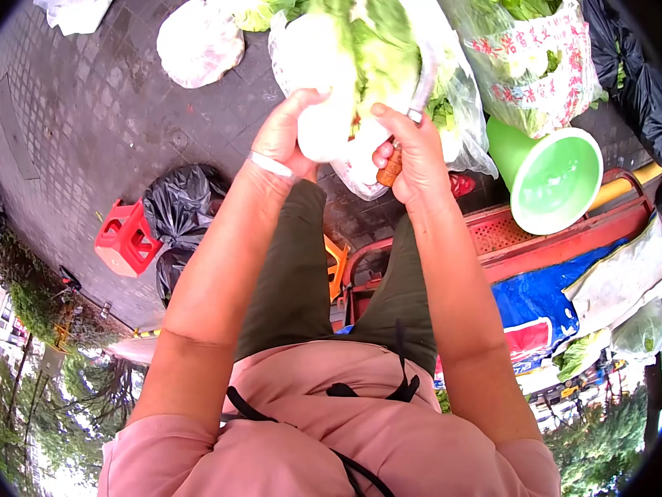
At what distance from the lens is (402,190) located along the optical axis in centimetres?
26.9

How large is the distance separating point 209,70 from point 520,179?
0.84 metres

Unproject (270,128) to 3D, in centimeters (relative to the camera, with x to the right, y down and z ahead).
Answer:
(-5.8, -11.6, 22.2)

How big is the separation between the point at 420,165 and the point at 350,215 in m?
0.78

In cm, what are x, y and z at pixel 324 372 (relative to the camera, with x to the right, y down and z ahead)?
(-0.7, 15.9, 30.0)

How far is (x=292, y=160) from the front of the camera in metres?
0.26

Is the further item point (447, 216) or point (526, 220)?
point (526, 220)

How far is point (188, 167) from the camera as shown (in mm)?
819

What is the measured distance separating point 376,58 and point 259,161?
162mm

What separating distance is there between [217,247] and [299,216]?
0.29m

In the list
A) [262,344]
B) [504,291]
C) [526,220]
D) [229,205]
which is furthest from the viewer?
[504,291]

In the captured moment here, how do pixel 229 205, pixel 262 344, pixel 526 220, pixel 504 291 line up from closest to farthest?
pixel 229 205 < pixel 262 344 < pixel 526 220 < pixel 504 291

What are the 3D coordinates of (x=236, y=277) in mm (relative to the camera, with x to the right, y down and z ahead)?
(-89, 27, 229)

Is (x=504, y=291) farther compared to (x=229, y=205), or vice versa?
(x=504, y=291)

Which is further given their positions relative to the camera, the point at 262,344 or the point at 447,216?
the point at 262,344

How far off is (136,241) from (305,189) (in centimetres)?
118.1

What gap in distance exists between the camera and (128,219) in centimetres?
89.4

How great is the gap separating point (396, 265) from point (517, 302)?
0.41 m

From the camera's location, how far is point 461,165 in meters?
0.57

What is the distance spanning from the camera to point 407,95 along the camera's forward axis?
0.753 feet

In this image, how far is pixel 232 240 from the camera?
231 millimetres

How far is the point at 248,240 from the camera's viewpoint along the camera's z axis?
0.776 feet

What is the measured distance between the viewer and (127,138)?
0.72 meters
